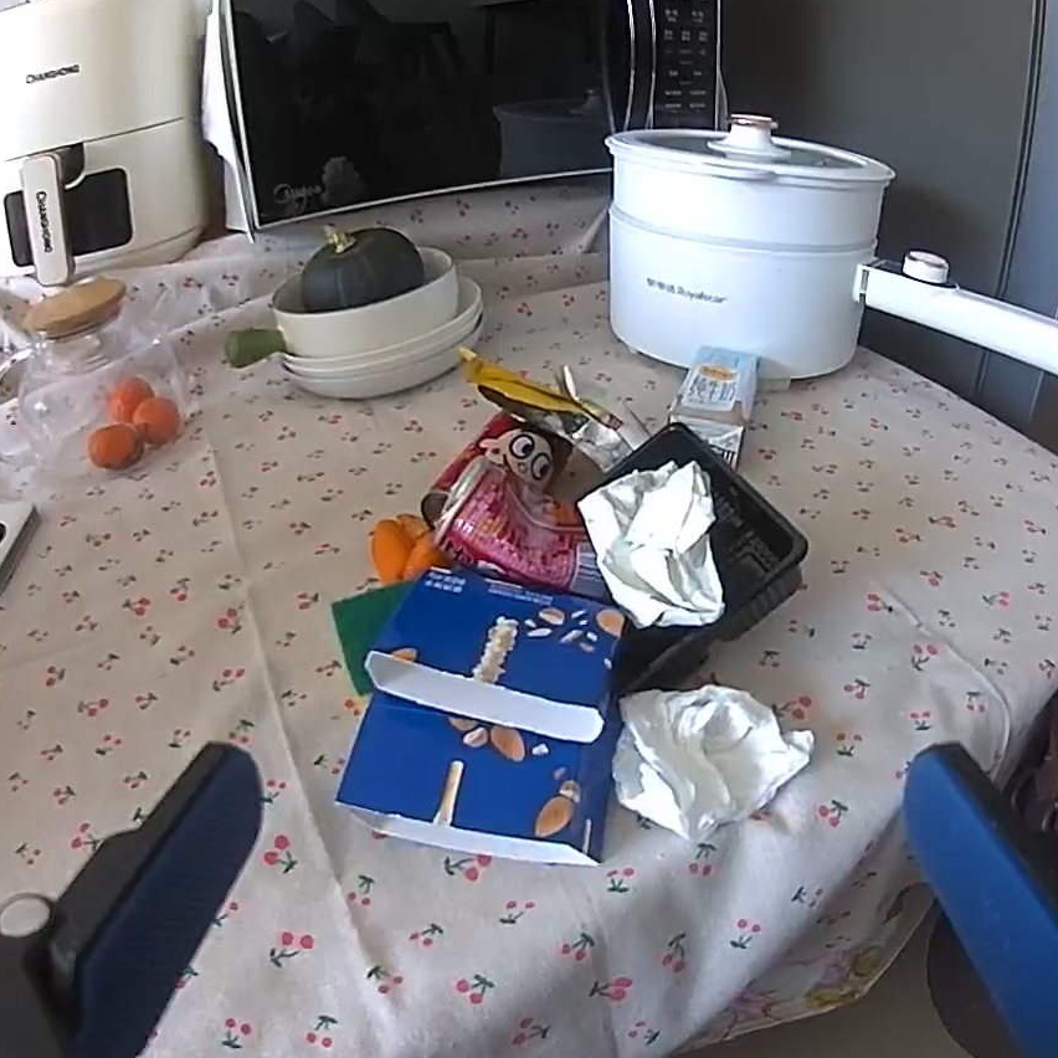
Operator: If you stood facing the lens, would the red snack wrapper @ (510, 502) be on your right compared to the air fryer?
(A) yes (B) no
Robot: (B)
Operator: Suppose a cable pulls the squash and the crumpled white tissue toward the lens at the same speed. Does the crumpled white tissue arrive first?
(A) no (B) yes
Robot: (B)
Operator: If the camera may only move in a straight line, which of the yellow wrapper @ (510, 385) or the crumpled white tissue is the shorter trip to bump?
(A) the yellow wrapper (B) the crumpled white tissue
Robot: (B)
